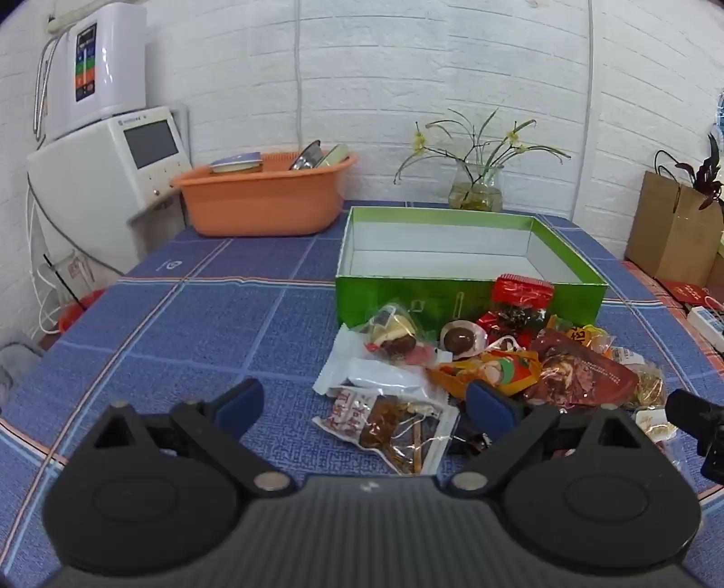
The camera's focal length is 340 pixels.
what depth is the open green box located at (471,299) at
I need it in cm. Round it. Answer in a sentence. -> The open green box located at (471,299) appears at a camera distance of 30 cm.
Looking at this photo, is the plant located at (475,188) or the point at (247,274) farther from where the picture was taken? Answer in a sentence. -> Comparing how far the plant located at (475,188) and the point at (247,274) are from the camera, the farther is the plant located at (475,188).
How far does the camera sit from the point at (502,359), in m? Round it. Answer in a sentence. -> From where the picture was taken, the point at (502,359) is about 0.23 m away.
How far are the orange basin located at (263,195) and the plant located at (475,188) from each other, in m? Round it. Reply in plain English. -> Straight-line distance, the orange basin located at (263,195) to the plant located at (475,188): 0.39 m.
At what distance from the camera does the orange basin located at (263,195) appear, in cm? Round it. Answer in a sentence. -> From the viewpoint of this photo, the orange basin located at (263,195) is 49 cm away.
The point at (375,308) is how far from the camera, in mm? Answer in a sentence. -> The point at (375,308) has a depth from the camera of 307 mm.
